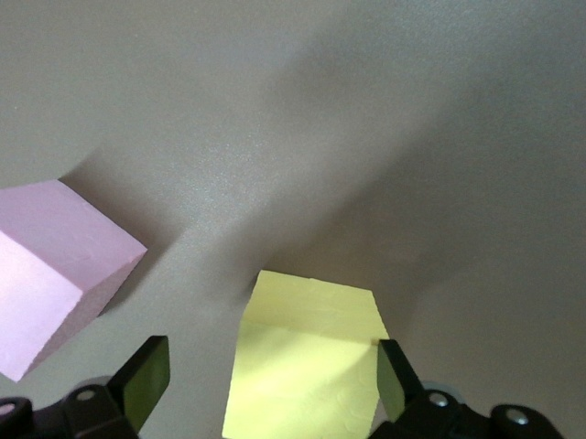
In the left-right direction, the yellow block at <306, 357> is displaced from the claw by 1.5 centimeters right.
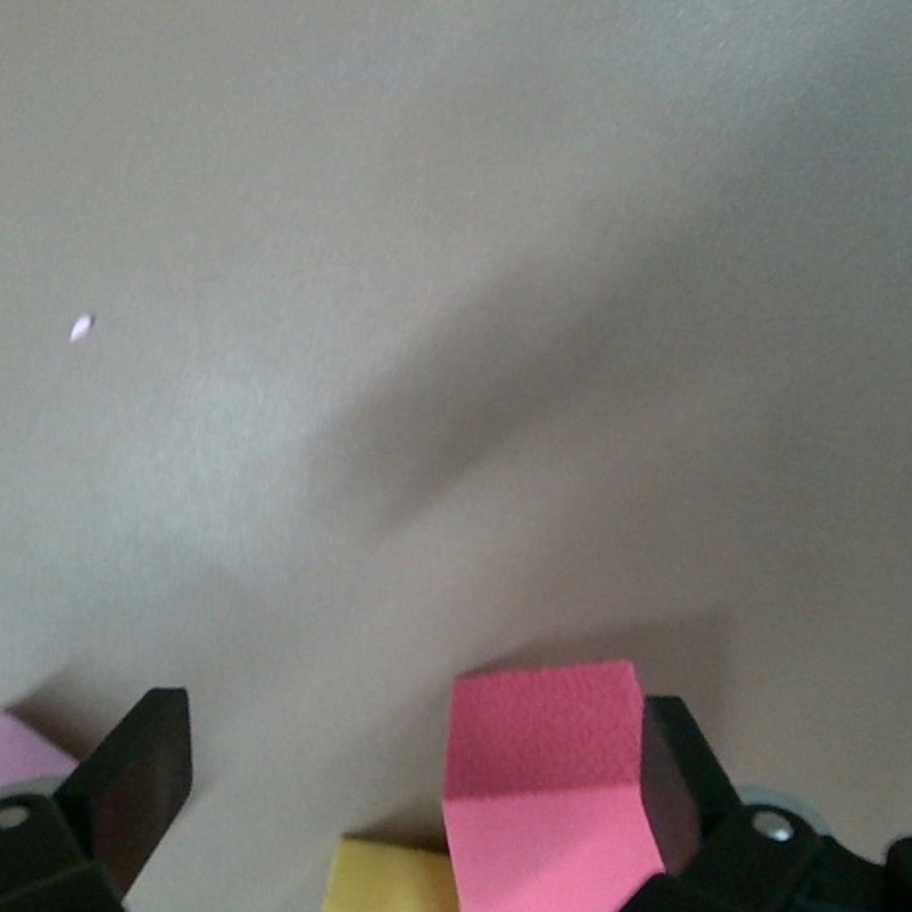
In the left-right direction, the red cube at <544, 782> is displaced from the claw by 3.1 centimeters right.
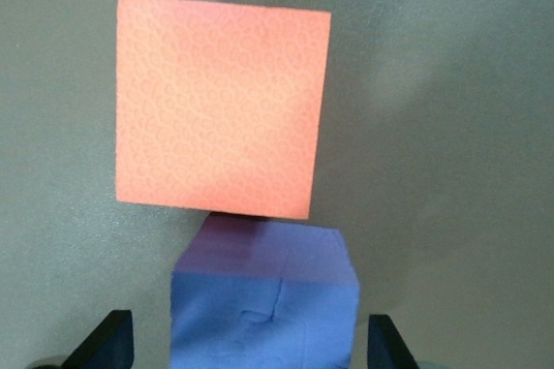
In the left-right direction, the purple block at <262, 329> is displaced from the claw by 0.6 centimeters right.
